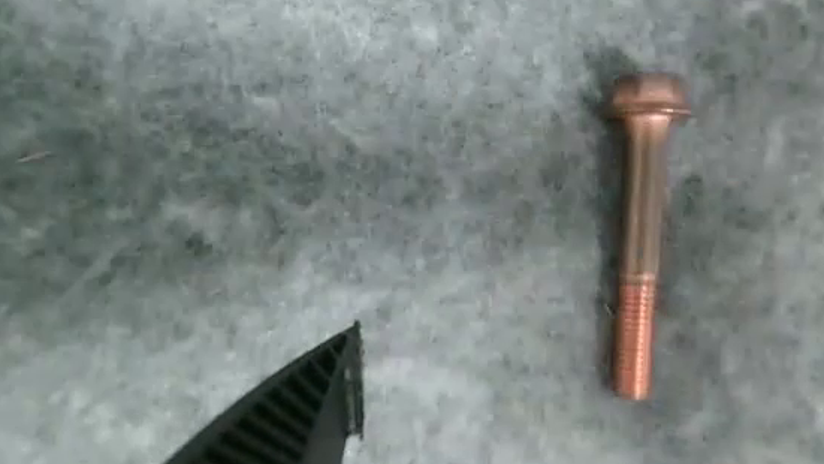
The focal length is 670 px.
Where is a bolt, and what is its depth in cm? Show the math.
Pixel: (642, 240)
Edge pixels: (648, 74), (652, 377)
Size in the image = √((652 − 648)² + (377 − 74)²) = 303 px
Actual size ≈ 7.0 cm
Depth = focal length × actual size ÷ size in the image = 670 × 7.0 ÷ 303 = 15.5 cm
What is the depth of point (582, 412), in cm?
15.7
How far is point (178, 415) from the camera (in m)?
0.139
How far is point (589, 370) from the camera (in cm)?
15.8
